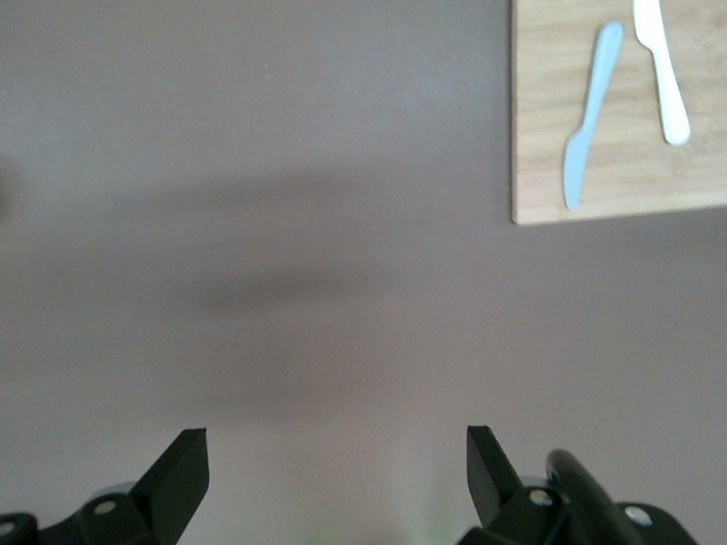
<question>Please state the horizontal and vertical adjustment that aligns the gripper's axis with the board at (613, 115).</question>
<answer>right by 25.7 centimetres, then up by 18.4 centimetres</answer>
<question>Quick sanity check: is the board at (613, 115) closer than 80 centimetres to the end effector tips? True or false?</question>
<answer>true</answer>
